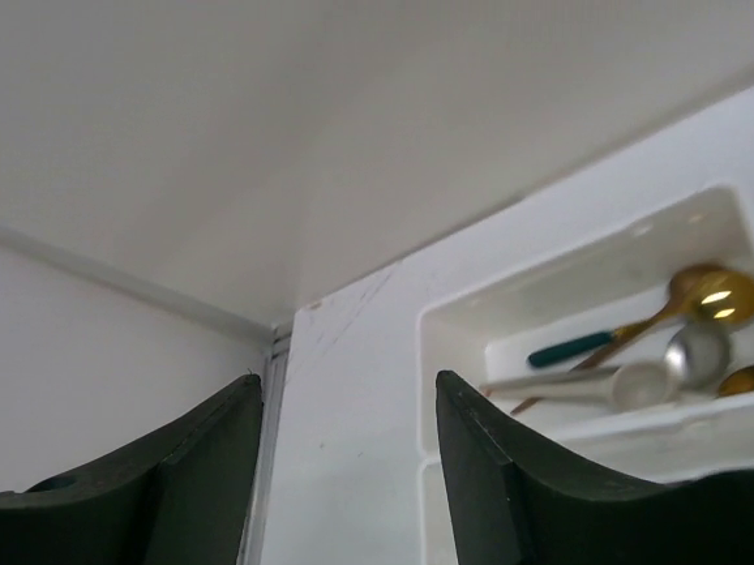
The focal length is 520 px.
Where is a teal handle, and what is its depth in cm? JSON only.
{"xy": [570, 349], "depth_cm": 43.9}
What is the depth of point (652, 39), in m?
0.39
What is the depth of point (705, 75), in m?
0.42
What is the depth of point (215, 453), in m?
0.10
